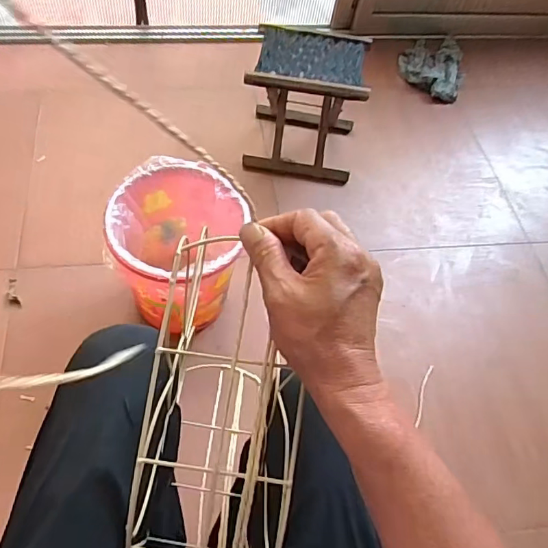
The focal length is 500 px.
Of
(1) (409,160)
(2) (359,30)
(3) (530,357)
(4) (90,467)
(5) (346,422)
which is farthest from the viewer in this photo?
(2) (359,30)

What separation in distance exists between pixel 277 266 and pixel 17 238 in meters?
0.899

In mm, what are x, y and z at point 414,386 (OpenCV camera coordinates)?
(272, 222, 997)

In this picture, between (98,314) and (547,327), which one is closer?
(98,314)

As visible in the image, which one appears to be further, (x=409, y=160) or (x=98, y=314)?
(x=409, y=160)

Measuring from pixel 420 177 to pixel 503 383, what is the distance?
54.0 cm

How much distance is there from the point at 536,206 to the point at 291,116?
636mm

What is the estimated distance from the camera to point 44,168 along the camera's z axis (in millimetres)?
1161

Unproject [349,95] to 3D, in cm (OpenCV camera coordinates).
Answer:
(15.7, -37.7, 107.0)

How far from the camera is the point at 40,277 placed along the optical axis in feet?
3.301

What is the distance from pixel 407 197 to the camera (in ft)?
4.119

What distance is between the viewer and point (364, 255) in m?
0.344

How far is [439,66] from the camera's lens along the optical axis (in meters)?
1.478

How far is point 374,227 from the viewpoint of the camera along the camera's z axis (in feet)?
3.939

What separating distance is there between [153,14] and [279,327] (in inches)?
64.27

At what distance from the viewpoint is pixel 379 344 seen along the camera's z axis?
108.6cm

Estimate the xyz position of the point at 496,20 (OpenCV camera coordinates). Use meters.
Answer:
(0.670, -0.765, 1.573)

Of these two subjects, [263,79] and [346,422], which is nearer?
[346,422]

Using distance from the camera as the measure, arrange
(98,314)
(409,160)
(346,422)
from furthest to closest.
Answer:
(409,160) → (98,314) → (346,422)

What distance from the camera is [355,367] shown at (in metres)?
0.327

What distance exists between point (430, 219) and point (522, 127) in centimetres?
41.7

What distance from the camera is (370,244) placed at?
3.879 ft
